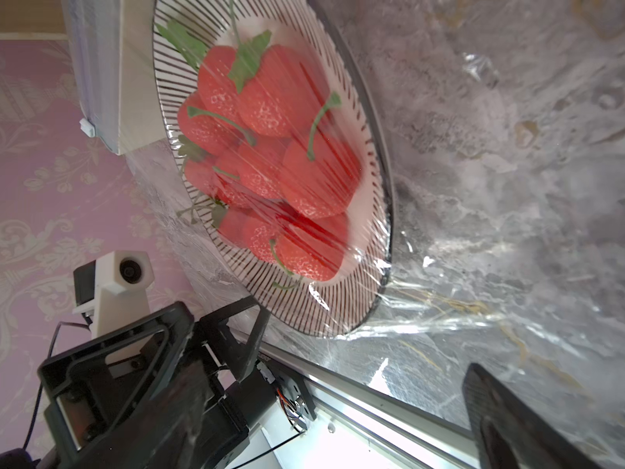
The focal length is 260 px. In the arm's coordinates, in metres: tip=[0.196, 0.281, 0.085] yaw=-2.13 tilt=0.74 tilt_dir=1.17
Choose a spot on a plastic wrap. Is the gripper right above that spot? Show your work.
Plastic wrap: pixel (540, 103)
Spot straight below the gripper: (427, 270)
Error right in the image ≈ 0.022 m
Error up in the image ≈ 0.081 m
Image right, in the arm's axes = (cos(yaw), sin(yaw)) = (cos(-2.13), sin(-2.13)) = (-0.531, -0.848)
Image up, in the arm's axes = (-sin(yaw), cos(yaw)) = (0.848, -0.531)
Move = error right × image right + error up × image up = 0.022 × (-0.531, -0.848) + 0.081 × (0.848, -0.531) = (0.057, -0.062) m
Target = tip + move = (0.196, 0.281) + (0.057, -0.062) = (0.253, 0.219) m
Length of the move = √(0.057² + (-0.062)²) = 0.084 m
Lined up (within 0.02 m)? 0.084 ≥ 0.02, so no
